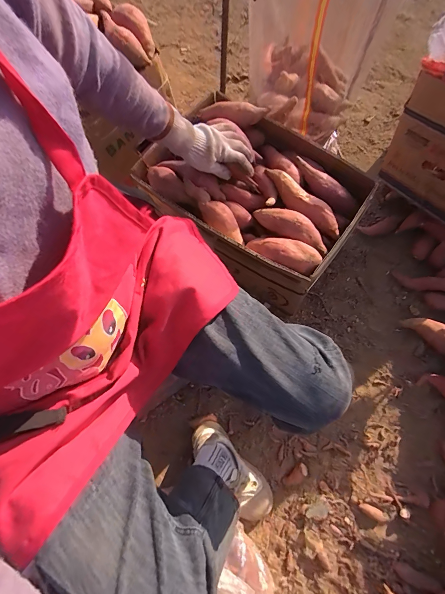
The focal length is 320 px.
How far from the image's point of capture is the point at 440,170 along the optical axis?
2.244 ft

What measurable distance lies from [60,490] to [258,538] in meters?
0.539

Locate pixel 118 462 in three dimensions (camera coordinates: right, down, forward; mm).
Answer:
(-122, 199, 402)

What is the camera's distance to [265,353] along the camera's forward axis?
0.376m

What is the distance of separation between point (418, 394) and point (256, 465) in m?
0.429

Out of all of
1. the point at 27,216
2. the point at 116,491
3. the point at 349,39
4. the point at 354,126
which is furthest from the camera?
the point at 354,126

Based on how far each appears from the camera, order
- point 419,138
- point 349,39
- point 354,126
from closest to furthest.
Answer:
point 419,138
point 349,39
point 354,126

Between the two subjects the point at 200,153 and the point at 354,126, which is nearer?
the point at 200,153

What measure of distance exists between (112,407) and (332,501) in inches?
22.69

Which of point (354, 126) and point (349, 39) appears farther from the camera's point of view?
point (354, 126)

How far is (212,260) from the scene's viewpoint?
0.463 m

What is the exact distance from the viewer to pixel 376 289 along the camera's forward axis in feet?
2.734

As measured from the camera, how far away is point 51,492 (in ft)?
1.158

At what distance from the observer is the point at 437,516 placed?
26.15 inches

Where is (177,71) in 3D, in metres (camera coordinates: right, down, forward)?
(-0.146, -0.759, 1.061)

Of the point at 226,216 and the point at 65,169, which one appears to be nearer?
the point at 65,169

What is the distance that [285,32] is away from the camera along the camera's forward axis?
2.603ft

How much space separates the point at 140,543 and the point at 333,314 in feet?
2.098

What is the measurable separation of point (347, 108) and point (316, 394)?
0.792 m

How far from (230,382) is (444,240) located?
0.726 metres

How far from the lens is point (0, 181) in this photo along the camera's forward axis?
0.623 feet

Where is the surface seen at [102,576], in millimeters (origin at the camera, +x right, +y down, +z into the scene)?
(-114, 270, 327)

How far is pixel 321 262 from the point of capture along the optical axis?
573 millimetres
